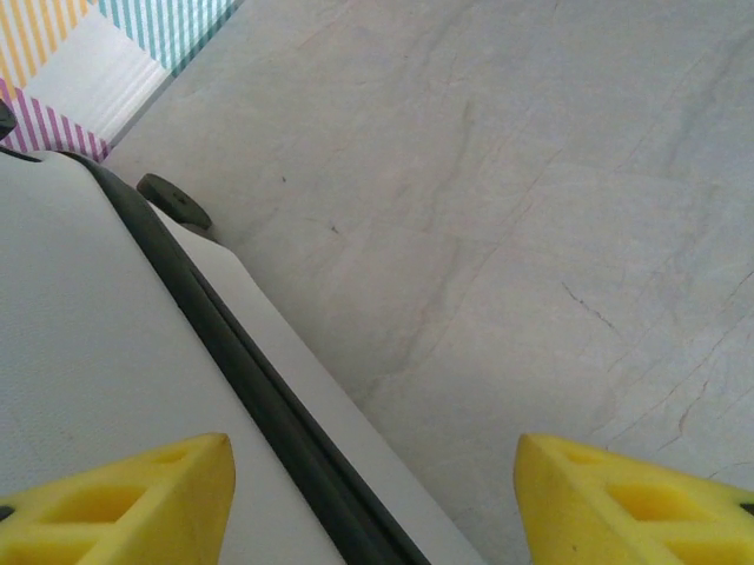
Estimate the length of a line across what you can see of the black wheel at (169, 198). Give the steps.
Actual size ≈ 5.9 cm
Edges: (143, 179), (208, 227)
Size in pixels = sqrt((208 - 143)^2 + (227 - 179)^2) = 81 px
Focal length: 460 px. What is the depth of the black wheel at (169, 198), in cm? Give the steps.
Distance = focal length * actual size / size in pixels = 460 * 5.9 / 81 = 33.5 cm
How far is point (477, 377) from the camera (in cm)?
26.3
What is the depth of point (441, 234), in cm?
29.2
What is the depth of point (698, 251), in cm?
23.9
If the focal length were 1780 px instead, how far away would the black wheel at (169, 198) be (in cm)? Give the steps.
Distance = focal length * actual size / size in pixels = 1780 * 5.9 / 81 = 129.7 cm
